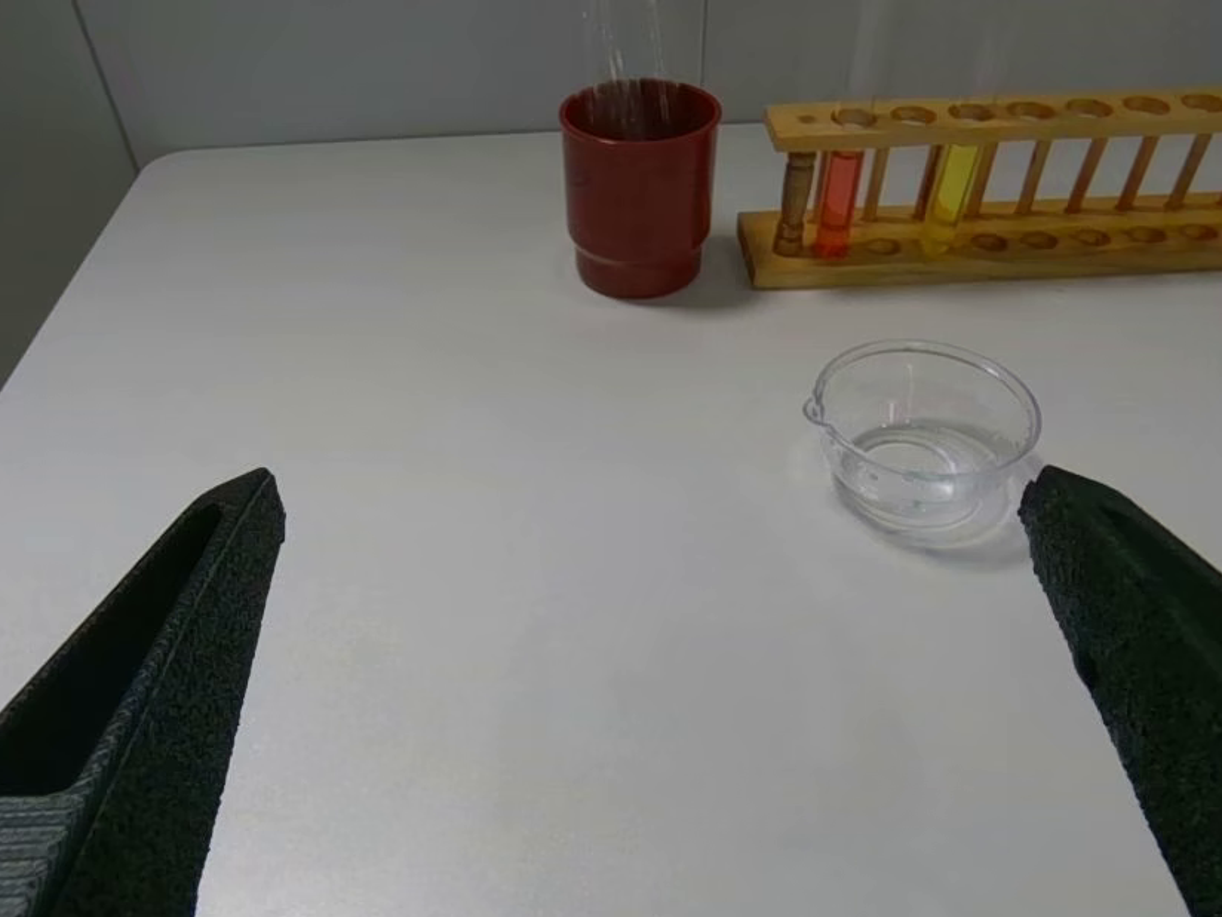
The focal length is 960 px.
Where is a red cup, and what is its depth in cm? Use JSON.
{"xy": [629, 235], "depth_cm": 49.3}
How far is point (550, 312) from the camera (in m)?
0.50
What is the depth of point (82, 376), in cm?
49.0
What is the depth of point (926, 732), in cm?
32.2
